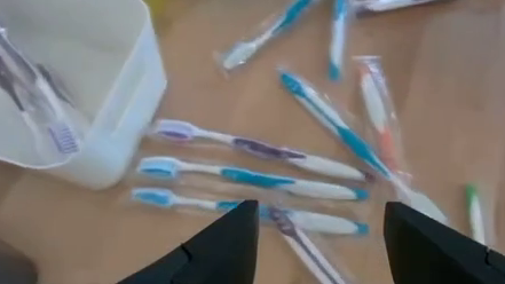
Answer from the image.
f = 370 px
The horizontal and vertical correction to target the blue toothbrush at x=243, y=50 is 5 cm to the left and 3 cm up.
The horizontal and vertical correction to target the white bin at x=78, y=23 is 18 cm to the left and 5 cm up.
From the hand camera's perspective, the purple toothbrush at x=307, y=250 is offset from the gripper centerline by 10 cm down.
